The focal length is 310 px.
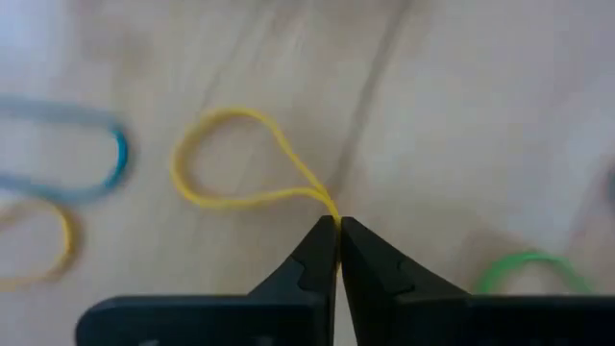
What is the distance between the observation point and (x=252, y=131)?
12.2cm

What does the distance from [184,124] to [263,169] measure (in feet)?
0.115

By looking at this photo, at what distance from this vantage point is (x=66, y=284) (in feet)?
0.396

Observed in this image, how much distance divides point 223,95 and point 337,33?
51 mm

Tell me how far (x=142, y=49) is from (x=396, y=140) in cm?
10.5

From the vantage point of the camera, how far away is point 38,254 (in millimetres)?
120

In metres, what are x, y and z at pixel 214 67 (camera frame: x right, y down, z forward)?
(-0.037, -0.042, 0.120)

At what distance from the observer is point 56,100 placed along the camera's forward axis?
0.385ft

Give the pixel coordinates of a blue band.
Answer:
(91,153)

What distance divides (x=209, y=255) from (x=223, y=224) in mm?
13

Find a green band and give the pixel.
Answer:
(527, 268)

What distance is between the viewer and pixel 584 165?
130mm

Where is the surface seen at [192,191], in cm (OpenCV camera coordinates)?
(-4.6, 0.6, 12.2)

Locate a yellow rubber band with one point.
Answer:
(230, 163)

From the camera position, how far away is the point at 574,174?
0.130m

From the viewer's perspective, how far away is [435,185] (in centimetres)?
12.7

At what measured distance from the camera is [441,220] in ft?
0.419
